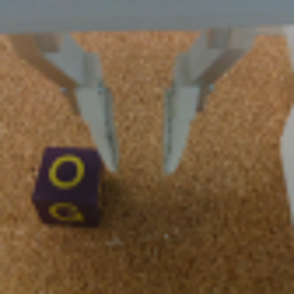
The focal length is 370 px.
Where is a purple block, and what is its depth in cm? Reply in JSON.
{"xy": [68, 180], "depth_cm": 21.4}
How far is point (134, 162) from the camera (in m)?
0.259
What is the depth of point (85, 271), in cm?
21.5
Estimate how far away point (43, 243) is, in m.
0.223
